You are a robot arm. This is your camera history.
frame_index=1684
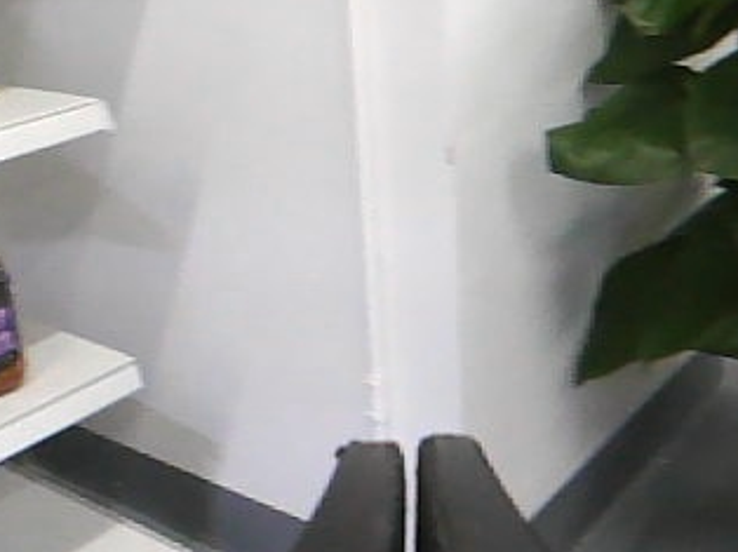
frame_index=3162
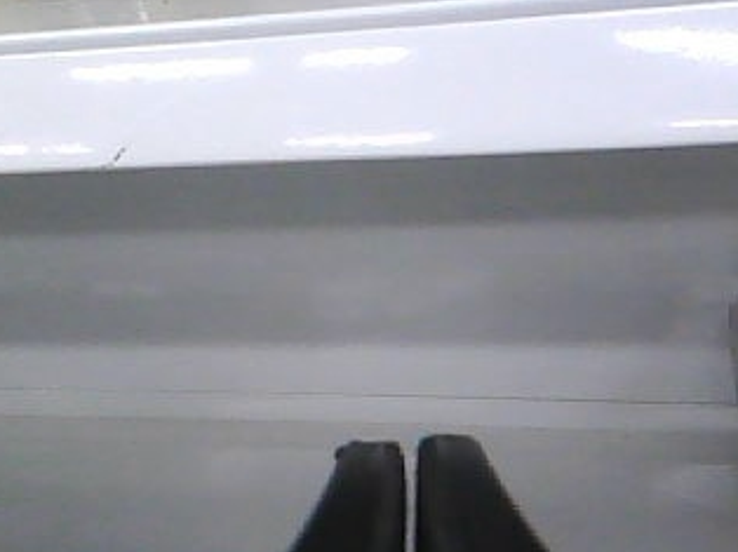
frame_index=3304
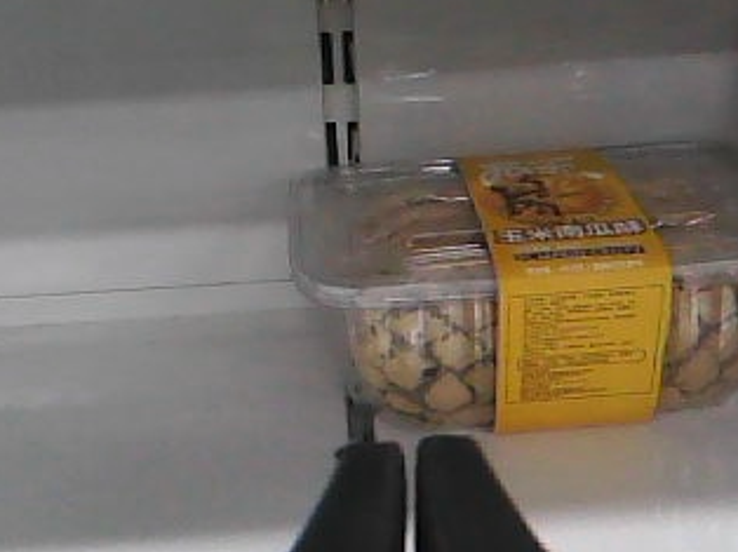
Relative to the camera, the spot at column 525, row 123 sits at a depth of sixty-two centimetres.
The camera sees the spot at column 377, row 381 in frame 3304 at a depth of fifty-two centimetres.
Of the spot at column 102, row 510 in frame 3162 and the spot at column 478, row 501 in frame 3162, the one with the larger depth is the spot at column 102, row 510 in frame 3162.
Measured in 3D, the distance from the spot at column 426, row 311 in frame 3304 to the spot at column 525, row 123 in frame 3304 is seventeen centimetres.
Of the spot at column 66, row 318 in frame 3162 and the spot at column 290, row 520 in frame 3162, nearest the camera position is the spot at column 290, row 520 in frame 3162.
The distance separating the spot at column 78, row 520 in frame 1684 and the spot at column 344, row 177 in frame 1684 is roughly fifty-six centimetres.
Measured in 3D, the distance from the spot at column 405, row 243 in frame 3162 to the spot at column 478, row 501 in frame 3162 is fifty-five centimetres.
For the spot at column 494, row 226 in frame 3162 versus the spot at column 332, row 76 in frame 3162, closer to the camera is the spot at column 332, row 76 in frame 3162.
